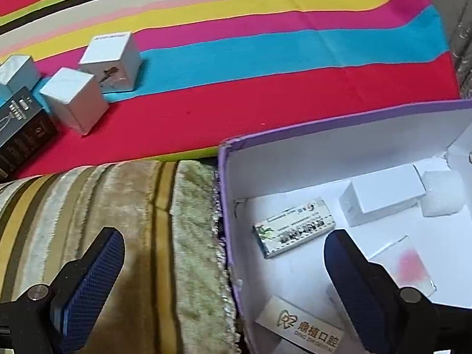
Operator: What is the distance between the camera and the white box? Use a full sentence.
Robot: The white box sits 26.1 centimetres from the camera.
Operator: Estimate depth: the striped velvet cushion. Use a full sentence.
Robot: In this image, the depth of the striped velvet cushion is roughly 14.1 centimetres.
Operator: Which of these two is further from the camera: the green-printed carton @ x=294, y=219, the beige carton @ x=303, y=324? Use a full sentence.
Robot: When the green-printed carton @ x=294, y=219 and the beige carton @ x=303, y=324 are compared by camera distance, the farther is the green-printed carton.
